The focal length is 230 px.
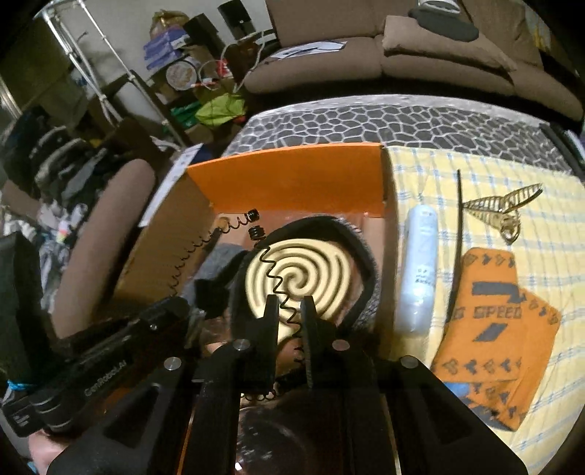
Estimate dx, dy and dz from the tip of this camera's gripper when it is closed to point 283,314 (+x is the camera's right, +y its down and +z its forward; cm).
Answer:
(-0.4, 2.0, 4.4)

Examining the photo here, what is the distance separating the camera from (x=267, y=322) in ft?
0.303

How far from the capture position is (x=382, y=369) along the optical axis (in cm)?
6.5

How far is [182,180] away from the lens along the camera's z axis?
254mm

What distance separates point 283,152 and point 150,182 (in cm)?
72.2

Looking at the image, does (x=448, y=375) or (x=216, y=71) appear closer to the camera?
(x=448, y=375)

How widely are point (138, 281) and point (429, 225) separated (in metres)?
0.302

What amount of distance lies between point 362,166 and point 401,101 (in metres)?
0.312

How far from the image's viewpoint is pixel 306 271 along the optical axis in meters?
0.186

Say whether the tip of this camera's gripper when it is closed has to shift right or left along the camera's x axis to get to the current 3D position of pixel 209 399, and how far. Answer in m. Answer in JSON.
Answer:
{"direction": "left", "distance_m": 0.023}

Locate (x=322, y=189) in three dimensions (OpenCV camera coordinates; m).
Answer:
(0.035, -0.054, 0.220)

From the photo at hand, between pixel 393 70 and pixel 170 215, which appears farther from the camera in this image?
pixel 393 70

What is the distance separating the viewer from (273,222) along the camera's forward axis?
268 millimetres

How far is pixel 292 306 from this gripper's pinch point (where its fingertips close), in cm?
4.6

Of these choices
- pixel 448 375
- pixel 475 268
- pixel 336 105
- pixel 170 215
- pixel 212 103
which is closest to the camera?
pixel 448 375

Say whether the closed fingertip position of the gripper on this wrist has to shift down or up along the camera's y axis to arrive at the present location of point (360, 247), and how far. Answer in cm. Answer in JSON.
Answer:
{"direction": "up", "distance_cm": 3.3}

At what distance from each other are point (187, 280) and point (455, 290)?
1.013 ft

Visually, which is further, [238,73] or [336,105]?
[238,73]

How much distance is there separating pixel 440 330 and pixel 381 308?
7.7 cm

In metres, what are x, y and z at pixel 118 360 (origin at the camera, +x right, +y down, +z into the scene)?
(-0.086, 0.060, 0.079)

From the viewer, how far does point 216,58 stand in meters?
1.147

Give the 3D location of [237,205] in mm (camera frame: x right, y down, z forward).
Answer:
(-66, -50, 288)

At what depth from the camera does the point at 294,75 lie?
0.724 meters

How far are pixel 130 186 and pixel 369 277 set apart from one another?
801mm

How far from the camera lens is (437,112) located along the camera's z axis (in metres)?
0.293

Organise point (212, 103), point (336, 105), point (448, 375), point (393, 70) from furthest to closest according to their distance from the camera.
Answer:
point (212, 103), point (393, 70), point (336, 105), point (448, 375)

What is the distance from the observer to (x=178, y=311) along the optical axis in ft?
0.496
